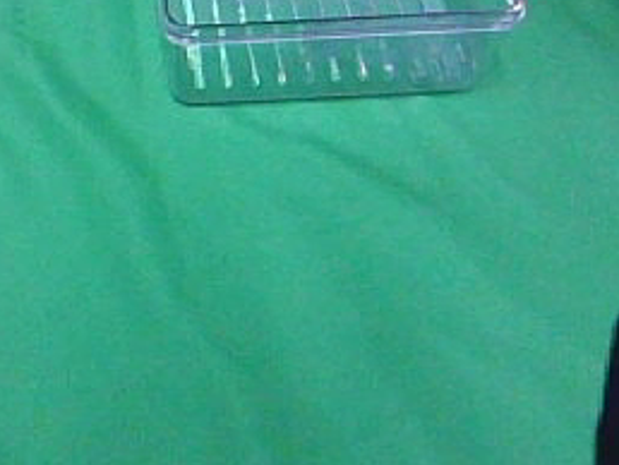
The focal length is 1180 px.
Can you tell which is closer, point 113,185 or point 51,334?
point 51,334

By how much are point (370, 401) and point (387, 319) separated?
31mm

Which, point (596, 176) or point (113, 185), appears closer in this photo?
point (113, 185)

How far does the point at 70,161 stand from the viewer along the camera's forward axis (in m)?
0.438

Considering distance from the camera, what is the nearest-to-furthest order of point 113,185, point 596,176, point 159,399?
point 159,399
point 113,185
point 596,176

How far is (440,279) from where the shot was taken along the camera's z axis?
43.3cm

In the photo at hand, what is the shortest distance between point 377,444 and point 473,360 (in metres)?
0.046

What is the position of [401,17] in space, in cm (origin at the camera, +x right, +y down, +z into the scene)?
(3.5, -8.0, 44.7)

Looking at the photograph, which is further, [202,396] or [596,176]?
[596,176]

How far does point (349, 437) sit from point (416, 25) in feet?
0.503

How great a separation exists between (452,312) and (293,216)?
2.51 inches

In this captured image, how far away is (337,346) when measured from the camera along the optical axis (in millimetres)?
412

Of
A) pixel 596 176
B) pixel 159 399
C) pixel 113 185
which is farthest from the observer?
pixel 596 176

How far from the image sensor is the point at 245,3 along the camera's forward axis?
1.619ft

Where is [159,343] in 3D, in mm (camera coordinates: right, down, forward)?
(-50, 38, 403)

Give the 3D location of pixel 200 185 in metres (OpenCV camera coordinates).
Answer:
(-0.040, -0.017, 0.440)

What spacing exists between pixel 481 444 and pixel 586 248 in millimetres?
90

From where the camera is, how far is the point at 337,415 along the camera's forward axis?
399 mm

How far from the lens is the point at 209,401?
1.295 feet

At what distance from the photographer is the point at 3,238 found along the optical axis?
416 mm

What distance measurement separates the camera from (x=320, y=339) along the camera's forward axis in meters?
0.413

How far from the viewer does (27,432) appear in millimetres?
380

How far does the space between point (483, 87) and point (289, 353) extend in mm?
146
